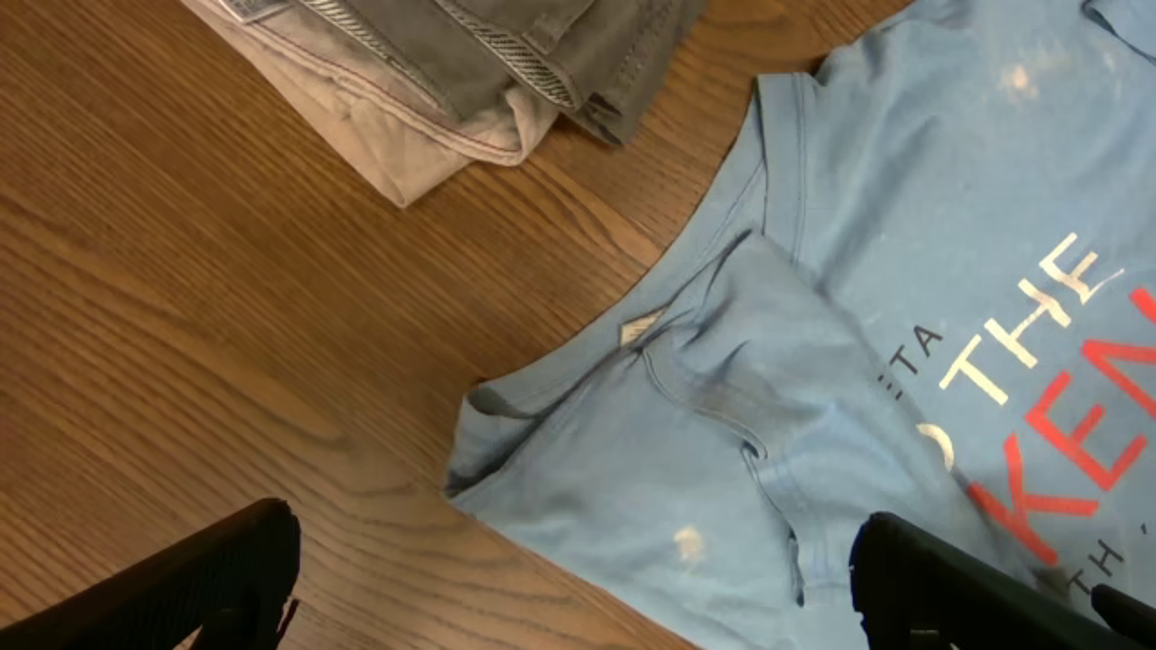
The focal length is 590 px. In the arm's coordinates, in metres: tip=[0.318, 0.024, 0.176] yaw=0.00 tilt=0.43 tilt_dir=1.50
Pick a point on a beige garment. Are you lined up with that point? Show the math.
Beige garment: pixel (374, 116)
Going straight down, the gripper lands at: (566, 387)
Error right in the picture: about -0.083 m
Error up in the picture: about 0.119 m
Picture right, in the arm's axes = (cos(yaw), sin(yaw)) = (cos(0.00), sin(0.00)) = (1.000, 0.000)
Picture up, in the arm's axes = (-sin(yaw), cos(yaw)) = (0.000, 1.000)
Move = error right * picture right + error up * picture up = -0.083 * (1.000, 0.000) + 0.119 * (0.000, 1.000) = (-0.083, 0.119) m
Target = tip + move = (0.318, 0.024) + (-0.083, 0.119) = (0.235, 0.143) m
Distance to move = sqrt((-0.083)^2 + 0.119^2) = 0.145 m
Lined up (within 0.02 m)? 0.145 >= 0.02, so no
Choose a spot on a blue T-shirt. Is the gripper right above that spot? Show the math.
Blue T-shirt: pixel (873, 351)
Going straight down, the gripper lands at: (566, 387)
Error right in the picture: about 0.146 m
Error up in the picture: about 0.019 m
Picture right, in the arm's axes = (cos(yaw), sin(yaw)) = (cos(0.00), sin(0.00)) = (1.000, 0.000)
Picture up, in the arm's axes = (-sin(yaw), cos(yaw)) = (0.000, 1.000)
Move = error right * picture right + error up * picture up = 0.146 * (1.000, 0.000) + 0.019 * (0.000, 1.000) = (0.146, 0.019) m
Target = tip + move = (0.318, 0.024) + (0.146, 0.019) = (0.464, 0.043) m
Distance to move = sqrt(0.146^2 + 0.019^2) = 0.147 m
Lined up (within 0.02 m)? 0.147 >= 0.02, so no
